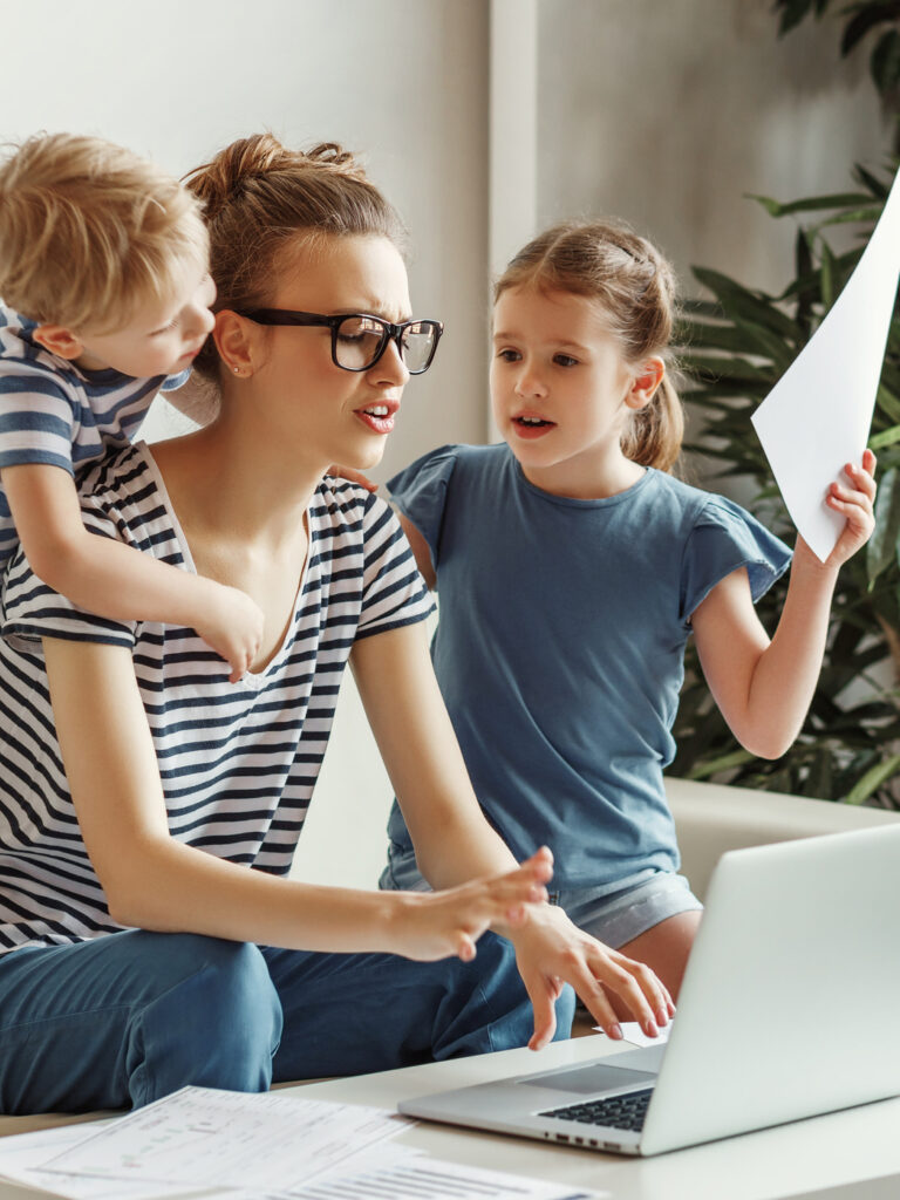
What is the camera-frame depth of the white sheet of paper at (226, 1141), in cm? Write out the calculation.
Edges: (85, 1139), (392, 1139)
Physical span parallel to the image plane ≈ 22.8 cm
Span in the image = 392 − 85 = 307 px
Focal length ≈ 3880 px
Distance = focal length × physical span ÷ span in the image = 3880 × 22.8 ÷ 307 = 288.2 cm
